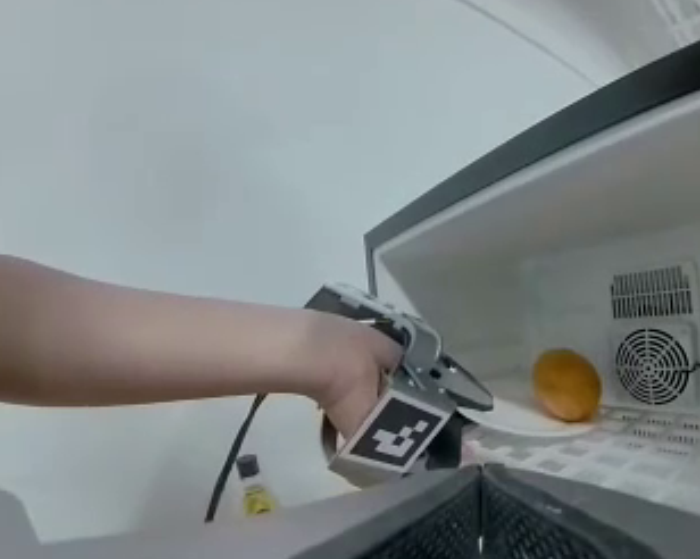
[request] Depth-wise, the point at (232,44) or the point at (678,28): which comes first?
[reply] The point at (232,44)
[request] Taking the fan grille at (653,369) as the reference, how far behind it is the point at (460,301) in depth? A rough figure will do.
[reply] 14 centimetres
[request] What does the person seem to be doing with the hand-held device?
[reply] placing or picking something inside the open-fronted compartment
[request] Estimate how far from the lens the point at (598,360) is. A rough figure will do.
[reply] 29 centimetres
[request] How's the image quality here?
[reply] The image is evenly lit but a bit soft, with washed-out colours.
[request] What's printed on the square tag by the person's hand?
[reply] a black-and-white fiducial marker pattern
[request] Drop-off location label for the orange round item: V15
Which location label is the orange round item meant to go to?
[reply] V15
